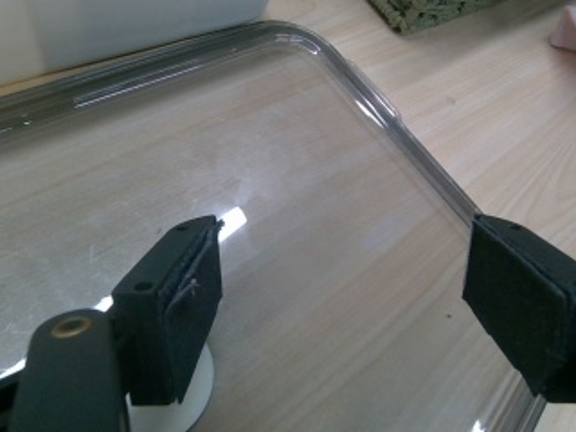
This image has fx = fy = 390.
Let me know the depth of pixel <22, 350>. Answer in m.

Roughly 0.108m.

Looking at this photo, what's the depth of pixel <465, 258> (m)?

Roughly 0.169m.

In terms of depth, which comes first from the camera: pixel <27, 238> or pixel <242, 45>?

Pixel <27, 238>.

